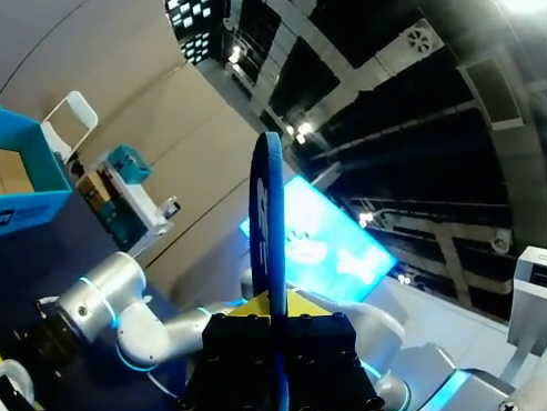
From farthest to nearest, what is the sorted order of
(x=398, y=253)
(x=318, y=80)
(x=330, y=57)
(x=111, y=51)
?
1. (x=398, y=253)
2. (x=318, y=80)
3. (x=330, y=57)
4. (x=111, y=51)

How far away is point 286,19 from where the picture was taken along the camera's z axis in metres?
4.11

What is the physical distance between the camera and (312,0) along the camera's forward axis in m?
3.35

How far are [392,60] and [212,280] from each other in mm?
4549

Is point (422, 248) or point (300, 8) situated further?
point (422, 248)

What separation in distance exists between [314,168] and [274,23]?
4509 mm

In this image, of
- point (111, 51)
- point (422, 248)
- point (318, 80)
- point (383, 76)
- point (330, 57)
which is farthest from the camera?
point (422, 248)

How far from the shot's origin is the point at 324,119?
5.71 meters

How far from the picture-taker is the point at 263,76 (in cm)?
617.9

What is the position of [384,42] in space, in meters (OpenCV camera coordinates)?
(1.959, -2.898, 3.098)

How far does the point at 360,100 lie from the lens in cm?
454.3

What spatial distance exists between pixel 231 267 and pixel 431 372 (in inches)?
72.61

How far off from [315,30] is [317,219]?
14.515 feet

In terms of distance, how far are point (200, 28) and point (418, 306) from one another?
26.352 feet

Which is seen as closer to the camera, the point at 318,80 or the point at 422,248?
the point at 318,80

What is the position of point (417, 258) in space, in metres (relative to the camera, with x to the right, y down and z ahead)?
(4.428, 1.651, 6.136)

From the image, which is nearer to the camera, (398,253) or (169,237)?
(169,237)

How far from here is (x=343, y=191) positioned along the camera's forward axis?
23.250 feet

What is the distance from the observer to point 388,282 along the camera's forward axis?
241.0 cm

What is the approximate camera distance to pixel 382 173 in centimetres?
542.0

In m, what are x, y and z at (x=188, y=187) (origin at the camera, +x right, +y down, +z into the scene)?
(-0.796, -0.168, 2.084)

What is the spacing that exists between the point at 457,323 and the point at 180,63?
4.22 meters

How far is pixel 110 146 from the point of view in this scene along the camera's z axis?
79.53 inches
